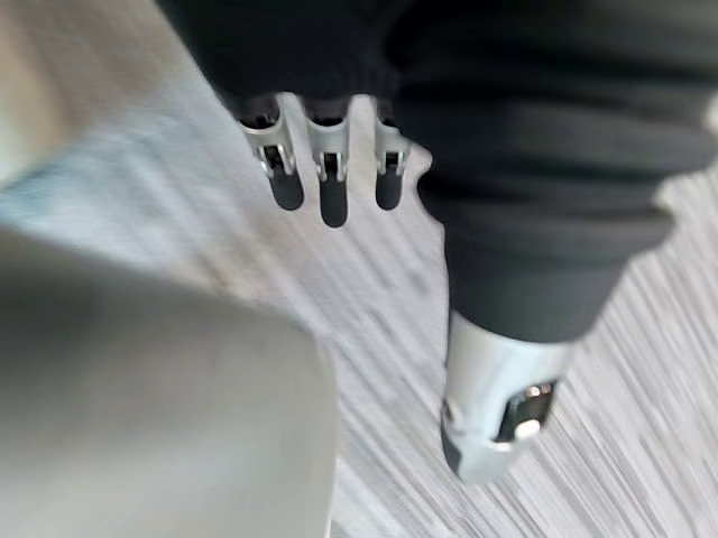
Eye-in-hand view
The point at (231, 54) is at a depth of 7.5 cm.
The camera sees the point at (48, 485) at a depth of 10.8 cm.
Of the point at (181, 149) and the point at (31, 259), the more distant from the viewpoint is the point at (181, 149).
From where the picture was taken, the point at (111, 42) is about 49.5 cm away.
